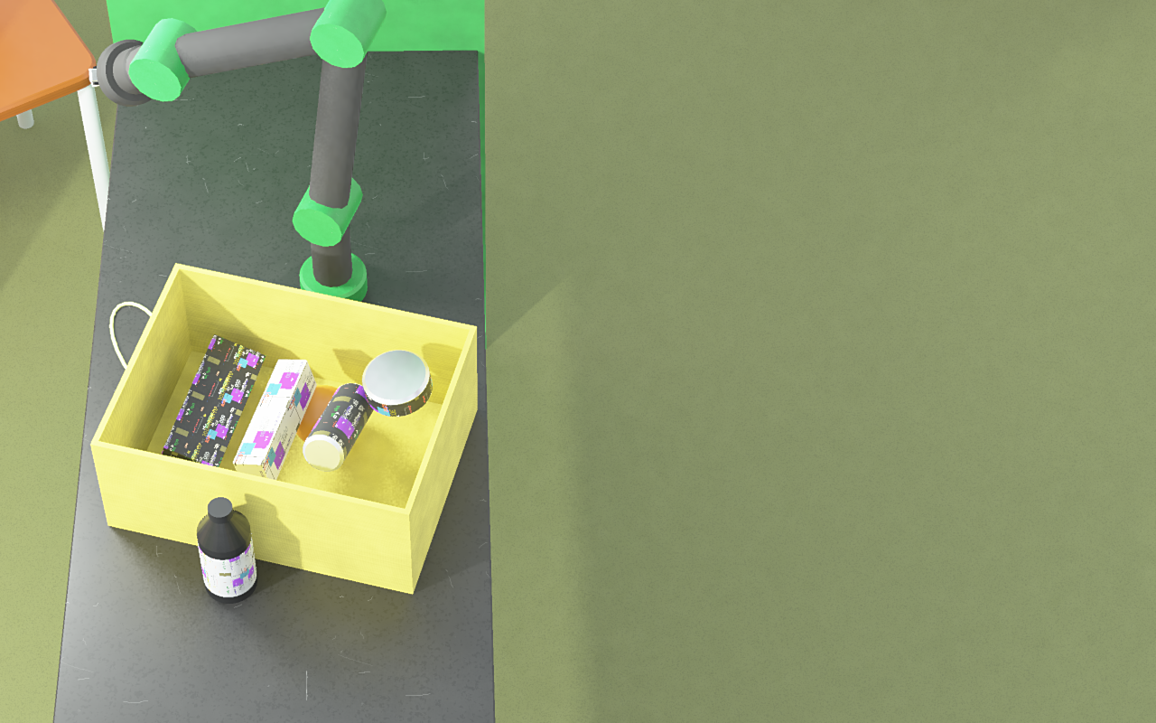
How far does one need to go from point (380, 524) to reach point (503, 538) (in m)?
1.02

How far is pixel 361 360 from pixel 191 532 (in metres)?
0.32

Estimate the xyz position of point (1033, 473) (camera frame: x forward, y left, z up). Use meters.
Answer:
(4.052, -0.755, -0.185)

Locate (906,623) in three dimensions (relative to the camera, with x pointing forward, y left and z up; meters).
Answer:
(3.861, -0.518, -0.413)

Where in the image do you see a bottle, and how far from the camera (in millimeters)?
(227, 552), 2930 millimeters

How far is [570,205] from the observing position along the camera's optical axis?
14.439 feet

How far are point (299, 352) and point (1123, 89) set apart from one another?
2.06 m

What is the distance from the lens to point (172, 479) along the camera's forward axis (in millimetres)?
2966

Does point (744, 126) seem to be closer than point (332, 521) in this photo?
No

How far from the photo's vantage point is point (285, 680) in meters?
2.95

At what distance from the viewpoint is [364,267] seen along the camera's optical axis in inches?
130.77

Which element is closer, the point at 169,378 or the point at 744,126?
the point at 169,378

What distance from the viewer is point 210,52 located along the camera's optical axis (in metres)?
2.95

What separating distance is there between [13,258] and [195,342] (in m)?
1.16

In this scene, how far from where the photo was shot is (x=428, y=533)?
305.1cm

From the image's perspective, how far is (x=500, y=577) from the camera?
389.4 centimetres

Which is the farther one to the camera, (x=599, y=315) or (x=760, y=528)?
(x=599, y=315)

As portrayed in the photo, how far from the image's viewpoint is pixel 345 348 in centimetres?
317.3
